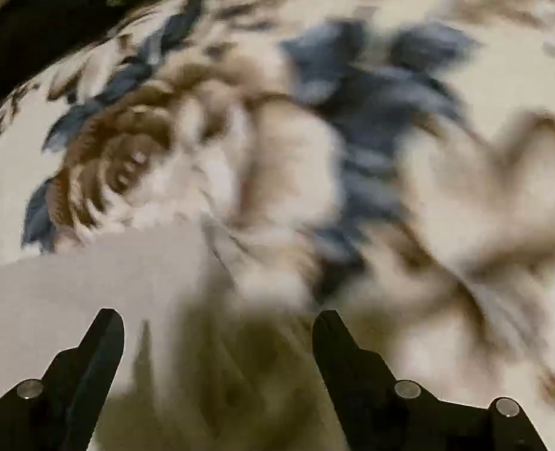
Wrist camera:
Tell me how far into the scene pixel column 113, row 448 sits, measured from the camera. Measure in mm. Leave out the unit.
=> 165
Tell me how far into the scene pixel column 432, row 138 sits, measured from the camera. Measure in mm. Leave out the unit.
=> 153
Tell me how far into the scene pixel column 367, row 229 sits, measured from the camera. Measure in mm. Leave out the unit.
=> 157
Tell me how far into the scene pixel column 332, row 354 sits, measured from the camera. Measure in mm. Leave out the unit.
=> 96
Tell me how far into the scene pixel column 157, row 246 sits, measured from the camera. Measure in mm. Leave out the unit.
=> 185
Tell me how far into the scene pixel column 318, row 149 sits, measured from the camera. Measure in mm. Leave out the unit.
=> 167
